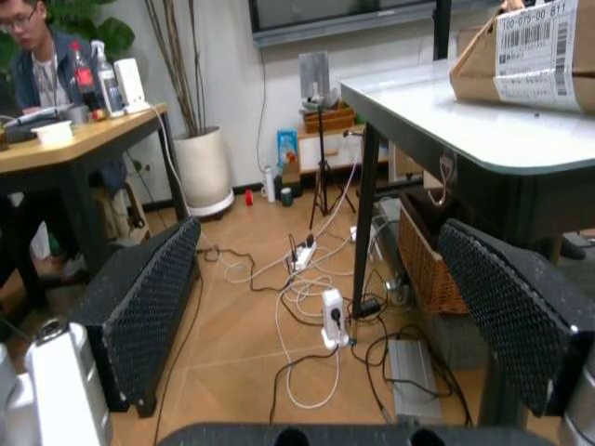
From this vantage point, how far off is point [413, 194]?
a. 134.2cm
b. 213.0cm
a.
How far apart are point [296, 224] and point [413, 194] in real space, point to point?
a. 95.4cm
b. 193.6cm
a.
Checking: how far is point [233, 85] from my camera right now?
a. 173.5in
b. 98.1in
b.
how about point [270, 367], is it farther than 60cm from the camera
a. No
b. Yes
b.
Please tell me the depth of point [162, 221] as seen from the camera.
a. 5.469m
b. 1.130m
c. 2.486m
c.
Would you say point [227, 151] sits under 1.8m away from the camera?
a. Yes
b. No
b.
